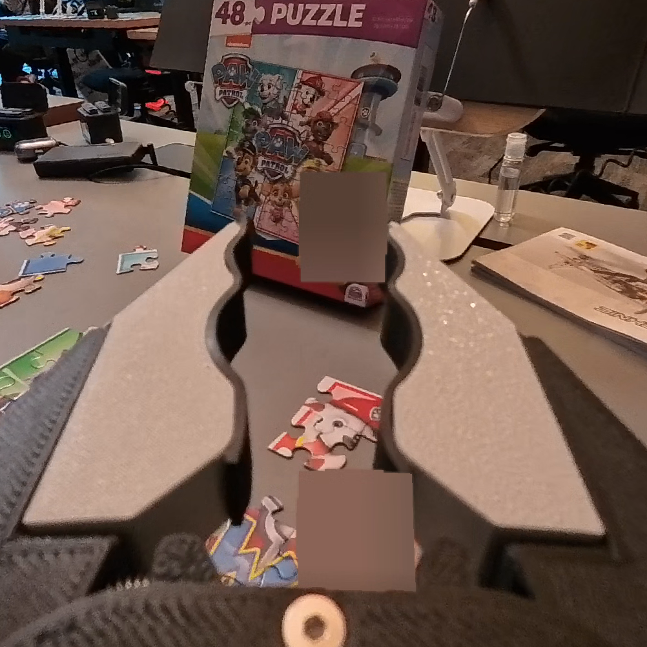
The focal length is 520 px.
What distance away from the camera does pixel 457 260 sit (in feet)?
1.526

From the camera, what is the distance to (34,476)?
7.0cm

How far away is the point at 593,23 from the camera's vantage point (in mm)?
319

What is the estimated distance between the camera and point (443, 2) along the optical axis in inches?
14.26

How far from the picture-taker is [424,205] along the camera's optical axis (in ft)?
1.825

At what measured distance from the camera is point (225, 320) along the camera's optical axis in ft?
0.325

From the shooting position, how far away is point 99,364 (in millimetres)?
86

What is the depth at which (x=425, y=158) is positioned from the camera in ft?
8.735

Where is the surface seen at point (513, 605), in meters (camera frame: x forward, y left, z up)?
(0.056, -0.019, -0.027)

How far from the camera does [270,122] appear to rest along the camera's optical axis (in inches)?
15.02
